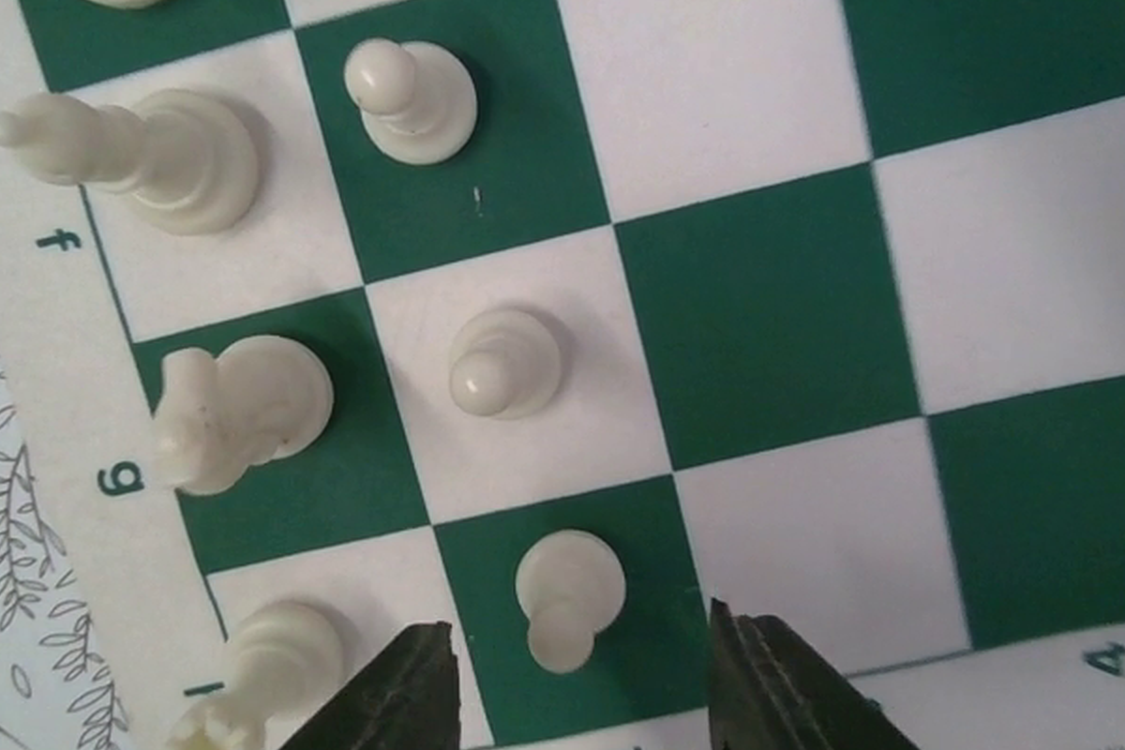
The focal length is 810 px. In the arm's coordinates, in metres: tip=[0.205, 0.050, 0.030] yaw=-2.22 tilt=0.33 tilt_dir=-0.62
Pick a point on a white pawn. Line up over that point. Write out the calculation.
White pawn: at (569, 600)
Spot straight below the gripper: (602, 609)
Gap right in the picture ≈ -0.004 m
Gap up in the picture ≈ 0.001 m
Picture right, in the arm's axes = (cos(yaw), sin(yaw)) = (cos(-2.22), sin(-2.22)) = (-0.605, -0.797)
Picture up, in the arm's axes = (-sin(yaw), cos(yaw)) = (0.797, -0.605)
Move = gap right * picture right + gap up * picture up = -0.004 * (-0.605, -0.797) + 0.001 * (0.797, -0.605) = (0.003, 0.003) m
New position = tip + move = (0.205, 0.050) + (0.003, 0.003) = (0.208, 0.053) m
Length of the move = sqrt(0.003^2 + 0.003^2) = 0.004 m
Lined up before moving (within 0.02 m)? 0.004 < 0.02, so yes
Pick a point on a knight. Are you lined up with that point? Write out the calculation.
Knight: at (235, 411)
Spot straight below the gripper: (602, 609)
Gap right in the picture ≈ -0.045 m
Gap up in the picture ≈ 0.030 m
Picture right, in the arm's axes = (cos(yaw), sin(yaw)) = (cos(-2.22), sin(-2.22)) = (-0.605, -0.797)
Picture up, in the arm's axes = (-sin(yaw), cos(yaw)) = (0.797, -0.605)
Move = gap right * picture right + gap up * picture up = -0.045 * (-0.605, -0.797) + 0.030 * (0.797, -0.605) = (0.051, 0.018) m
New position = tip + move = (0.205, 0.050) + (0.051, 0.018) = (0.256, 0.068) m
Length of the move = sqrt(0.051^2 + 0.018^2) = 0.054 m
Lined up (within 0.02 m)? 0.054 >= 0.02, so no
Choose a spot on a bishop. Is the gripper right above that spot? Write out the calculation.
Bishop: at (150, 150)
Spot straight below the gripper: (602, 609)
Gap right in the picture ≈ -0.054 m
Gap up in the picture ≈ 0.062 m
Picture right, in the arm's axes = (cos(yaw), sin(yaw)) = (cos(-2.22), sin(-2.22)) = (-0.605, -0.797)
Picture up, in the arm's axes = (-sin(yaw), cos(yaw)) = (0.797, -0.605)
Move = gap right * picture right + gap up * picture up = -0.054 * (-0.605, -0.797) + 0.062 * (0.797, -0.605) = (0.082, 0.006) m
New position = tip + move = (0.205, 0.050) + (0.082, 0.006) = (0.287, 0.056) m
Length of the move = sqrt(0.082^2 + 0.006^2) = 0.082 m
Lined up (within 0.02 m)? 0.082 >= 0.02, so no
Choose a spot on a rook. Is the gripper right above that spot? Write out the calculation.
Rook: at (254, 664)
Spot straight below the gripper: (602, 609)
Gap right in the picture ≈ -0.051 m
Gap up in the picture ≈ -0.009 m
Picture right, in the arm's axes = (cos(yaw), sin(yaw)) = (cos(-2.22), sin(-2.22)) = (-0.605, -0.797)
Picture up, in the arm's axes = (-sin(yaw), cos(yaw)) = (0.797, -0.605)
Move = gap right * picture right + gap up * picture up = -0.051 * (-0.605, -0.797) + (-0.009) * (0.797, -0.605) = (0.024, 0.046) m
New position = tip + move = (0.205, 0.050) + (0.024, 0.046) = (0.229, 0.096) m
Length of the move = sqrt(0.024^2 + 0.046^2) = 0.052 m
Lined up (within 0.02 m)? 0.052 >= 0.02, so no
